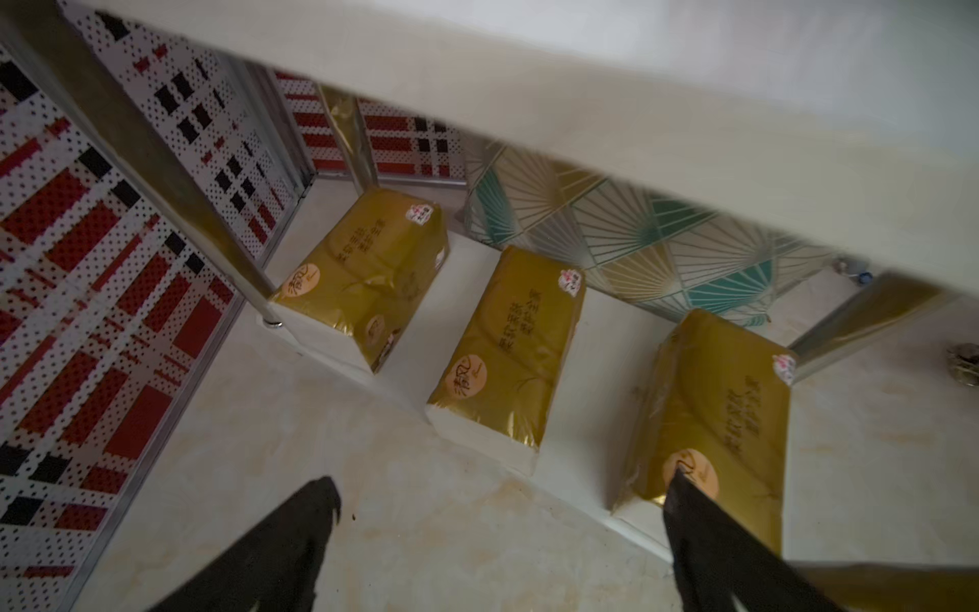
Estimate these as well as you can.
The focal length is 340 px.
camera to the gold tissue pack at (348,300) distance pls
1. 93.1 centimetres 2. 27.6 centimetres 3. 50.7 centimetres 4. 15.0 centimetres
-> 2
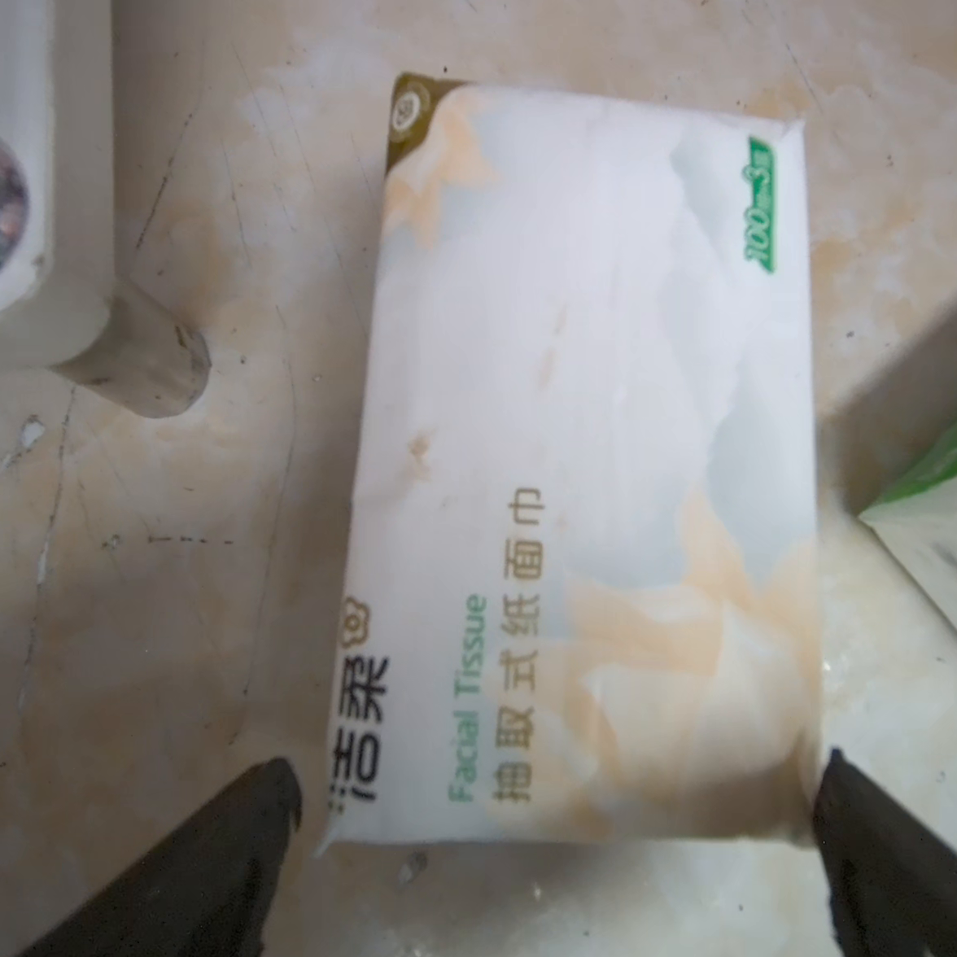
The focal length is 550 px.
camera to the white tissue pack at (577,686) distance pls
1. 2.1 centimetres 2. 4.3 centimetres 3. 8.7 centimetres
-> 3
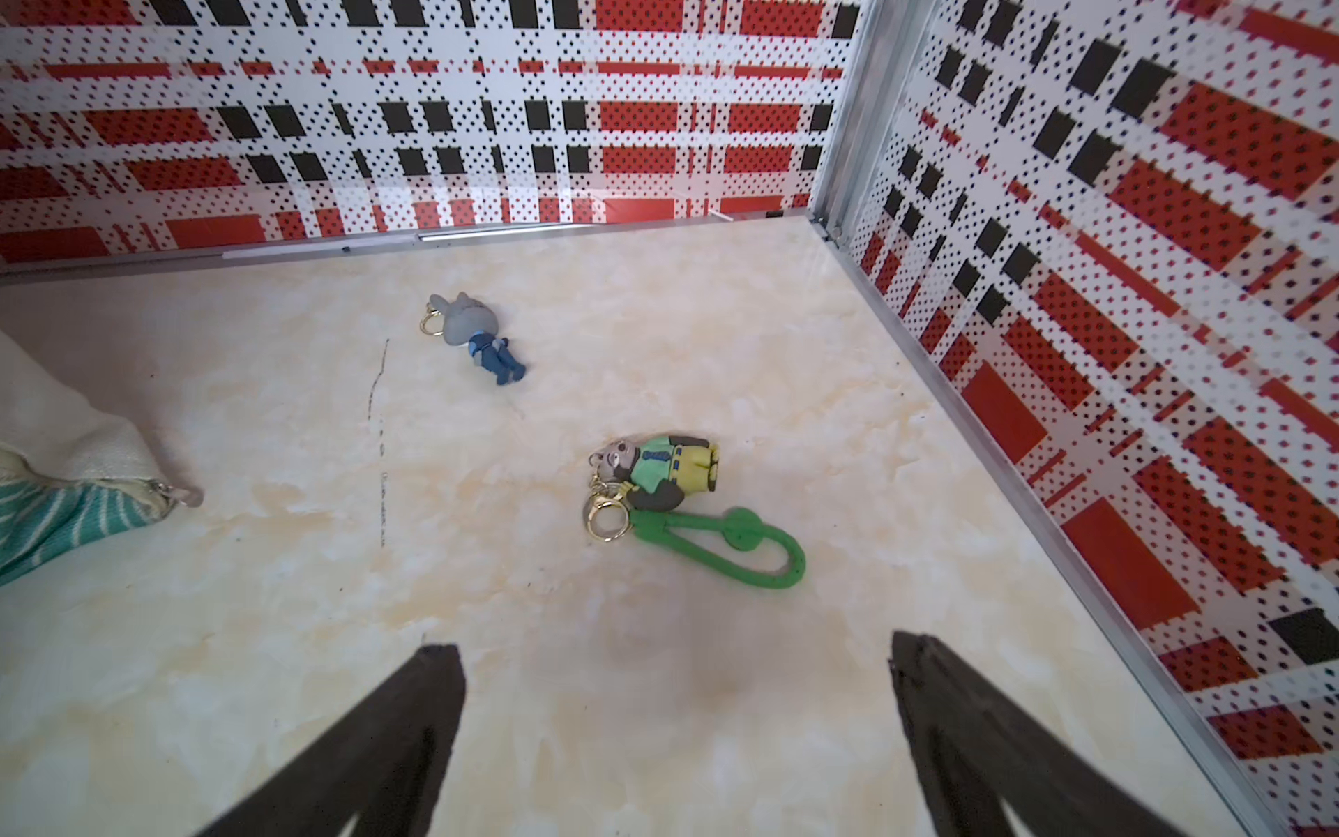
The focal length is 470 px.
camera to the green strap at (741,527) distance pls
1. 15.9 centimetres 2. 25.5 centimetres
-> 2
